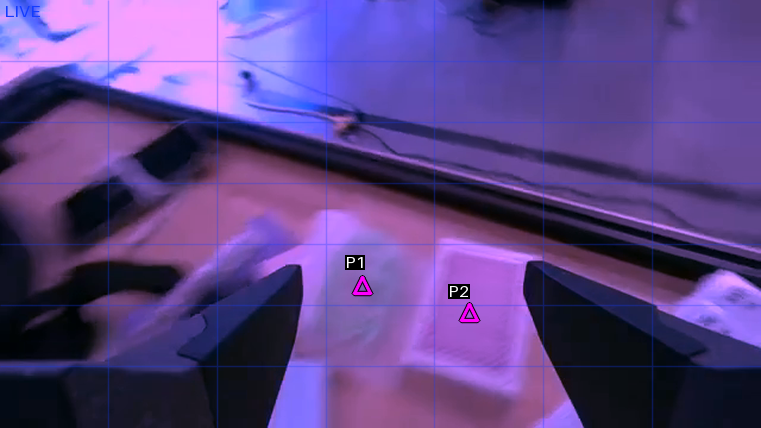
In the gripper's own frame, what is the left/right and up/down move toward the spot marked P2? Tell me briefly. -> Go 0.044 m to the right and 0.087 m down.
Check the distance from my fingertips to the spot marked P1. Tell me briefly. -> 0.177 m away.
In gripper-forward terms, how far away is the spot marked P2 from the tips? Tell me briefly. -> 0.110 m.
